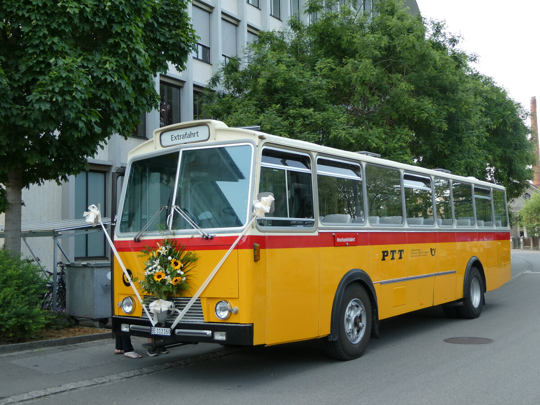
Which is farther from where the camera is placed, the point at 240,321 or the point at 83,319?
the point at 83,319

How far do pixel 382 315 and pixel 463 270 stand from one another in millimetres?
3853

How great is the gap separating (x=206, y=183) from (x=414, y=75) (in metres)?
12.0

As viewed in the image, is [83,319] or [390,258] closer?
[390,258]

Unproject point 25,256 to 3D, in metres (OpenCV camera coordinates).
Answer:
(-6.30, 1.40, 14.73)

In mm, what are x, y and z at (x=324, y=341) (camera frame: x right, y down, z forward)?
(720, 1850, 7602)

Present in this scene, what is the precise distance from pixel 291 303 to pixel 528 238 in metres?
69.4

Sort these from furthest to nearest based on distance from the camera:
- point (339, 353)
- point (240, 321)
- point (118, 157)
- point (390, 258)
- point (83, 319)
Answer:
point (118, 157)
point (83, 319)
point (390, 258)
point (339, 353)
point (240, 321)

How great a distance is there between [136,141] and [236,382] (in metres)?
13.6

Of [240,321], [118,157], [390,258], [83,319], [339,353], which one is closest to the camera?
[240,321]

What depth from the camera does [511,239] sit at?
72312 mm

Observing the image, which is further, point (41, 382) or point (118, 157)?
point (118, 157)

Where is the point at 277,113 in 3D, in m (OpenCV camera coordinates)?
(0.21, -2.51, 16.08)

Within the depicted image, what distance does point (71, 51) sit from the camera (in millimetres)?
8812

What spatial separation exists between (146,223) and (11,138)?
10.7ft

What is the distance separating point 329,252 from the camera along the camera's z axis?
24.5 feet

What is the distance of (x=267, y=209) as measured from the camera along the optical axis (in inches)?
240

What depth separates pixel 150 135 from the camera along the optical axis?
19516 millimetres

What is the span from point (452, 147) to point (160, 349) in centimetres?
1304

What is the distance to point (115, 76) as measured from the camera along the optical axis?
9188 millimetres

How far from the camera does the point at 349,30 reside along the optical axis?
58.4 ft

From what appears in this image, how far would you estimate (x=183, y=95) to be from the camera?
2067 centimetres

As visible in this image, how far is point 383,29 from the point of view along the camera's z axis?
17391 mm
